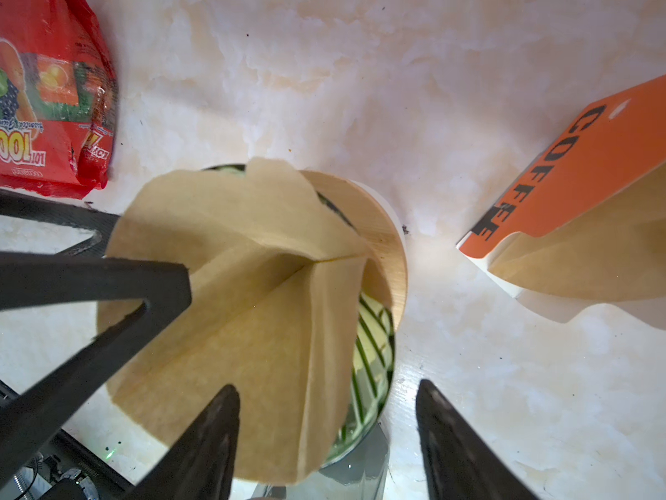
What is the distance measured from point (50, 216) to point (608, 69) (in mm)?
319

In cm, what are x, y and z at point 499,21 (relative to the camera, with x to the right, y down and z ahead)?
(10.7, -13.8, 17.7)

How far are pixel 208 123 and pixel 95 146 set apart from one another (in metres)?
0.123

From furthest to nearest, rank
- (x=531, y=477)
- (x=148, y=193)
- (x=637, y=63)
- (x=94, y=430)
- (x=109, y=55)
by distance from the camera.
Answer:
(x=94, y=430) → (x=109, y=55) → (x=531, y=477) → (x=637, y=63) → (x=148, y=193)

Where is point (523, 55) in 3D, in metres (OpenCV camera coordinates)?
(0.121, -0.116, 0.177)

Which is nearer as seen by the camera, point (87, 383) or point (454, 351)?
point (87, 383)

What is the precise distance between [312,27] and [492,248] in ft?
0.647

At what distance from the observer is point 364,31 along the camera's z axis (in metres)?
0.199

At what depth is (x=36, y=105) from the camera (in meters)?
0.242

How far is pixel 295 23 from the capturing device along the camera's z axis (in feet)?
0.695

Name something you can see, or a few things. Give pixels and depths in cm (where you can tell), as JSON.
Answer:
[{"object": "brown paper coffee filter", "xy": [240, 277]}, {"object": "green glass dripper", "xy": [370, 346]}, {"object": "orange COFFEE filter pack", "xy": [608, 164], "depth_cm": 11.3}]

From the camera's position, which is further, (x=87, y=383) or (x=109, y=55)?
(x=109, y=55)

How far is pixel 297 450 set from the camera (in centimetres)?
9.4

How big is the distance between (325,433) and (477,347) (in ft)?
0.560

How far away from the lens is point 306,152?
228 mm

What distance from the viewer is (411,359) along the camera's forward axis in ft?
0.764

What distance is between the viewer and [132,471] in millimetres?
367

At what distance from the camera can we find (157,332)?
94 mm
